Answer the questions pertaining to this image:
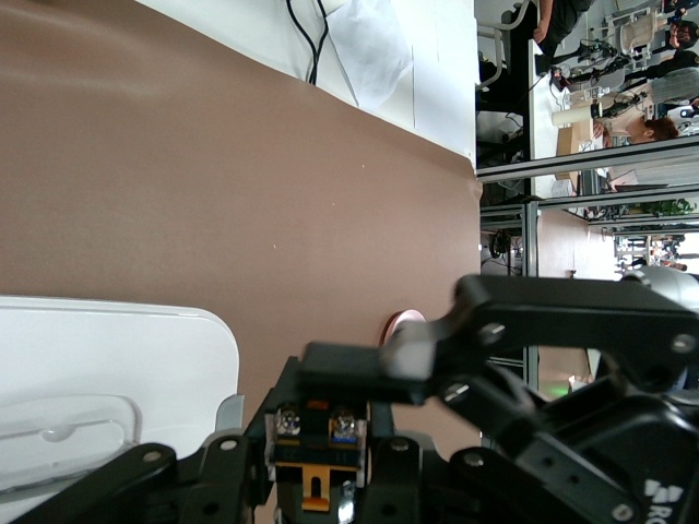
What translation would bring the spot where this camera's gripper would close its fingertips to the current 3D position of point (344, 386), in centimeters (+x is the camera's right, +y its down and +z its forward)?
(0.8, -2.7, -4.0)

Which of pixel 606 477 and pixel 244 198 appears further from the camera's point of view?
pixel 244 198

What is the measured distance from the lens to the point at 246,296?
24.61 inches

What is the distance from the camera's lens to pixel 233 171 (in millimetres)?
609

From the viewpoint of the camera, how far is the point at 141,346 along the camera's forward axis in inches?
14.08

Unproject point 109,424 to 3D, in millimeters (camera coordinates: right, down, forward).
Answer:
(-195, 126, 336)

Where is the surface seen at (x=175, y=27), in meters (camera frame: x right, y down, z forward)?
(-0.229, -0.308, 0.541)

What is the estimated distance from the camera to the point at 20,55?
0.416 metres

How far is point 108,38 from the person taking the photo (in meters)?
0.479

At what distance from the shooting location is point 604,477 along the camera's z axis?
0.123 metres

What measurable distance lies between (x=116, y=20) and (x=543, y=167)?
1.107 metres

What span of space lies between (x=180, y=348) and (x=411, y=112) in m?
0.833

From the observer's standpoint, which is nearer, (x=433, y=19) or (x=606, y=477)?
(x=606, y=477)

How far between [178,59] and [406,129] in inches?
22.84

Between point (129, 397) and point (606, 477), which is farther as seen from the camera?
point (129, 397)

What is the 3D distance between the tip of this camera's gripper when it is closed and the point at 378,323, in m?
0.727

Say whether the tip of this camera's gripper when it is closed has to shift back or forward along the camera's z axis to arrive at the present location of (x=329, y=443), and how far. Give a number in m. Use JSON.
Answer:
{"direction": "back", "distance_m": 0.049}

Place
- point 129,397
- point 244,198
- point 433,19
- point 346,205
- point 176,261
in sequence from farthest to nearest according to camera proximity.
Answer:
1. point 433,19
2. point 346,205
3. point 244,198
4. point 176,261
5. point 129,397

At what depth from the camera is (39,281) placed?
0.426 metres

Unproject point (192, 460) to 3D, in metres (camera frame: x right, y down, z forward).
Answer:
(-0.045, 0.054, 0.118)

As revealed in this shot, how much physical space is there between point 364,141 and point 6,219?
60.9 centimetres

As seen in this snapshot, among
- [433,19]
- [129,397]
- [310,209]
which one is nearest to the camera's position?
[129,397]

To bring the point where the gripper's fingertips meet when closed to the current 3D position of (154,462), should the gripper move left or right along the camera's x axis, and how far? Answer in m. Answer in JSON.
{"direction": "left", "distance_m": 0.040}

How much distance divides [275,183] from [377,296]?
335 mm

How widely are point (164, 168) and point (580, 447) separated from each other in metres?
0.535

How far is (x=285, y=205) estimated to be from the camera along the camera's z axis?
68.8 centimetres

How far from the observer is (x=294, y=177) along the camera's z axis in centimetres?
70.2
